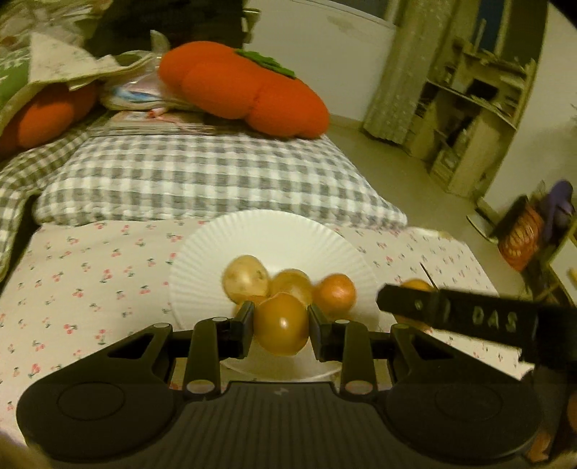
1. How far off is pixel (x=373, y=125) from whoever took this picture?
199.0 centimetres
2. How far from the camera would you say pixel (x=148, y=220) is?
33.7 centimetres
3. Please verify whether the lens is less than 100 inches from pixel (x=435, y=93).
Yes
